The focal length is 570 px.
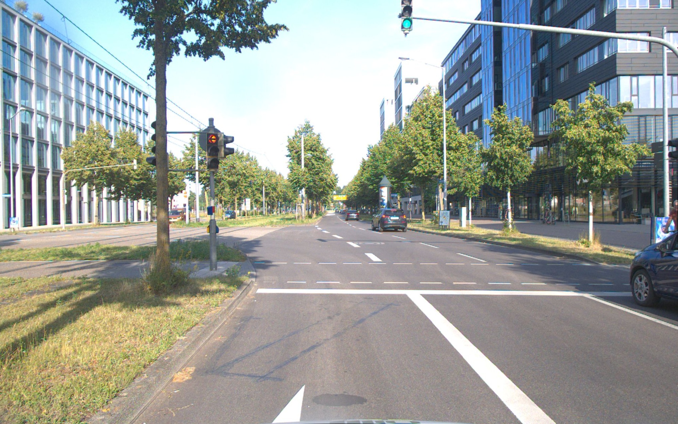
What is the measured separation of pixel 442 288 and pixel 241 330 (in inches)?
195

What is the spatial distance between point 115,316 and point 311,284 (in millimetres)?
4783

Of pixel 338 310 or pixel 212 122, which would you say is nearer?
pixel 338 310

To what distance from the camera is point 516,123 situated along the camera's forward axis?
28.5 metres

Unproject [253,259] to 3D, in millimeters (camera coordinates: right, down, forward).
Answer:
(-2689, 1436, 16881)

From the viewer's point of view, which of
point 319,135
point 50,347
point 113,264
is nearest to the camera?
point 50,347

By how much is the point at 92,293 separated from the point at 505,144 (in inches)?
851

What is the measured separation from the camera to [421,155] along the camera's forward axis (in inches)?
1738

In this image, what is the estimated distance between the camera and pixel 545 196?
56.8 metres

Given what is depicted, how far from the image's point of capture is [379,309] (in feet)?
28.5

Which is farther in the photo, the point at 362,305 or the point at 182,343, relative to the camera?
the point at 362,305

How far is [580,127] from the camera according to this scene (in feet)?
61.1

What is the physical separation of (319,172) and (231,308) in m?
57.5

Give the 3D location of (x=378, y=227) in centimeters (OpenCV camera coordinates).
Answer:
(220, 119, 3762)

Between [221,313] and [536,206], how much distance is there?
5800cm

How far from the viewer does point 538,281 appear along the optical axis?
12.2 metres

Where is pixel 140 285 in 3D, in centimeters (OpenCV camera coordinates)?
(-360, 129, 1007)

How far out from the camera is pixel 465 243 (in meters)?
24.4

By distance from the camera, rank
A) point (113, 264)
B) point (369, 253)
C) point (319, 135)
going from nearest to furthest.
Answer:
point (113, 264) → point (369, 253) → point (319, 135)

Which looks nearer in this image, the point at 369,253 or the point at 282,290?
the point at 282,290

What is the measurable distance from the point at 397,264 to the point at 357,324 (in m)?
8.11

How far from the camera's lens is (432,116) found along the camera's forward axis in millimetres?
45003

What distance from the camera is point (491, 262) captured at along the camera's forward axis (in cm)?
1599
